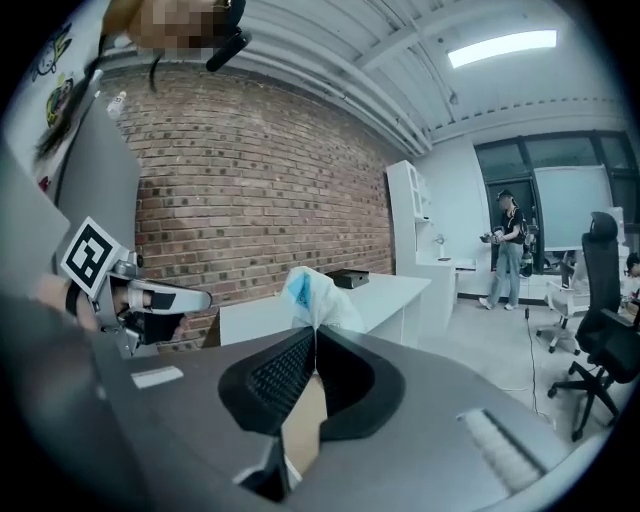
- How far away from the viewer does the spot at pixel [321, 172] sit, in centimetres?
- The spot at pixel [321, 172] sits about 110 cm away.
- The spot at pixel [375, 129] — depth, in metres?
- Maybe 1.59 m.
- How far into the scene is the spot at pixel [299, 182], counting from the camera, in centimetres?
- Depth: 99 cm.
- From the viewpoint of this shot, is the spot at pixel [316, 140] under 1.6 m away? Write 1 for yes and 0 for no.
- 1
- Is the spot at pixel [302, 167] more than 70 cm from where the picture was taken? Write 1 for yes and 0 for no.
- 1
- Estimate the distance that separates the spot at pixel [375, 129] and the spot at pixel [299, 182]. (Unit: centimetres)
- Roughly 157 cm.
